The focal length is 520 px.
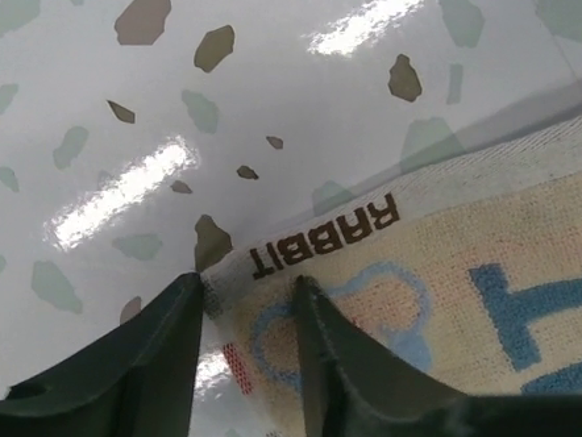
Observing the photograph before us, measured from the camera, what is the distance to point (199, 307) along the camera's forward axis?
130 mm

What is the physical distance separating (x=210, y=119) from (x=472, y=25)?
0.075m

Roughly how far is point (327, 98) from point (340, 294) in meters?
0.056

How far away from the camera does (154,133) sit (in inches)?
5.63

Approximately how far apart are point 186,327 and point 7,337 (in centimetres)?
8.2

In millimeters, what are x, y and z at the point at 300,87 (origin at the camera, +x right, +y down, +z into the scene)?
(3, -36, 139)

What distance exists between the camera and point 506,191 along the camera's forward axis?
144 mm

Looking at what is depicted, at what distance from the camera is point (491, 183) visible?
0.143 metres

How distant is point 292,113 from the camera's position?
0.141 meters

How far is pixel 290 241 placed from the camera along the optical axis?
14.8cm

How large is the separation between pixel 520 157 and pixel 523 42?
3.0cm

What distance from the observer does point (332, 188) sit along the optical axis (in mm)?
146

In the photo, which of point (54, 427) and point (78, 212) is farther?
point (78, 212)

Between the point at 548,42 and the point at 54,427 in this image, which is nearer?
the point at 54,427

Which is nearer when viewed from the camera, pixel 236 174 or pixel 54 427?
pixel 54 427

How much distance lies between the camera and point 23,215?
14.9 centimetres

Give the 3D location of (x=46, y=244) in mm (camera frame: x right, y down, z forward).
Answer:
(-73, 8, 151)
